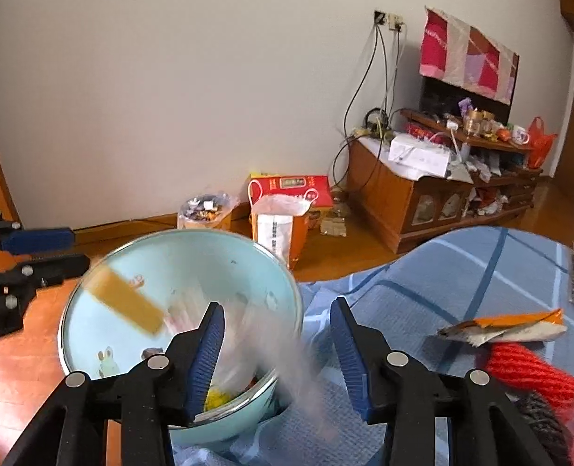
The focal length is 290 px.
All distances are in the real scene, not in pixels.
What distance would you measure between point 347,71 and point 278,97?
0.367 meters

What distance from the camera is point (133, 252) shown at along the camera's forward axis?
28.8 cm

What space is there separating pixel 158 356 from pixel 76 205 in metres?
1.425

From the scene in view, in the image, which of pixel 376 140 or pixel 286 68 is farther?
pixel 376 140

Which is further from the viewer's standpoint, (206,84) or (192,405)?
(206,84)

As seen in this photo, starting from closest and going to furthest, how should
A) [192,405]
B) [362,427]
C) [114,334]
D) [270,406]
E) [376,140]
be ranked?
1. [192,405]
2. [362,427]
3. [270,406]
4. [114,334]
5. [376,140]

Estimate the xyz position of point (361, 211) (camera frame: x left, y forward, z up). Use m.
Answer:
(-0.376, 1.434, 0.109)

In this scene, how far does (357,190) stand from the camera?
1.416m

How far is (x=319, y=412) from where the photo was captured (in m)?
0.153

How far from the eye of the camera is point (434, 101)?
124.1cm

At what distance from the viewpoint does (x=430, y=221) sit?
1.219 metres

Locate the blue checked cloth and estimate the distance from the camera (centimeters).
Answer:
(442,274), 25.7 centimeters

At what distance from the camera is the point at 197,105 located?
108.8 centimetres

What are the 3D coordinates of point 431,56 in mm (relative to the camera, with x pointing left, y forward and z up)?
(-680, 1037, 818)

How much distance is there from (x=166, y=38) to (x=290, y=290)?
1137mm

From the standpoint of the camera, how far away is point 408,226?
1184 mm

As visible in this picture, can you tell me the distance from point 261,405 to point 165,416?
0.469 feet

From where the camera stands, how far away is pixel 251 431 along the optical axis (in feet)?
0.623
